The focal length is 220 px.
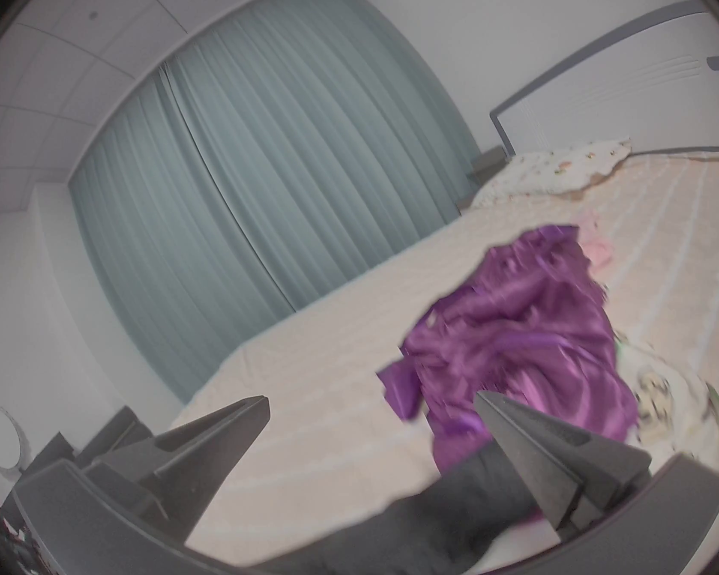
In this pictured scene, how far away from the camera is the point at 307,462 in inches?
9.66

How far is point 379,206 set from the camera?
54.03 inches

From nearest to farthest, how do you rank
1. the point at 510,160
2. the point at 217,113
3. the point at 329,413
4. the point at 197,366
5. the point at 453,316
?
the point at 453,316 < the point at 329,413 < the point at 510,160 < the point at 217,113 < the point at 197,366

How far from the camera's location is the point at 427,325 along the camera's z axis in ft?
0.914

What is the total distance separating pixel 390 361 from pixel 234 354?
111.0 centimetres

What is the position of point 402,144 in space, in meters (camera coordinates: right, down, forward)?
(0.281, -0.940, 1.291)

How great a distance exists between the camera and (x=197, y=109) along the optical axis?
1.120 m

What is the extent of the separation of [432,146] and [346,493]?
5.625 ft

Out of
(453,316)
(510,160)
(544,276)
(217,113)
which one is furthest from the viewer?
(217,113)

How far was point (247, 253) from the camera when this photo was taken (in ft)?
4.583

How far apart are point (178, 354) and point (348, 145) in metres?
2.150

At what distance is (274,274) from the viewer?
1.441 m

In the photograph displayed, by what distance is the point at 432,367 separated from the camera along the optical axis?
0.217 meters

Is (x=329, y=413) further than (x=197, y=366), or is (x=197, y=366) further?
(x=197, y=366)

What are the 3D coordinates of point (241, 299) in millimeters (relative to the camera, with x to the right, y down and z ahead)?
(-840, 84, 1474)

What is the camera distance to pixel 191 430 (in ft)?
0.174

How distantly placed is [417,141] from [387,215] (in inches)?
22.00

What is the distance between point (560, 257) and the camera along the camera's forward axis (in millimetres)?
187

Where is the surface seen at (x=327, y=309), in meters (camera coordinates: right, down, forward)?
(-0.132, 0.091, 0.909)

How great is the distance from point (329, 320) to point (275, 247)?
2.846 ft

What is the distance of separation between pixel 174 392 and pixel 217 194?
1.930m

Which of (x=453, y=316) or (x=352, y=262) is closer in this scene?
(x=453, y=316)

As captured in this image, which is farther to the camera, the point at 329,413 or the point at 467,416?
the point at 329,413
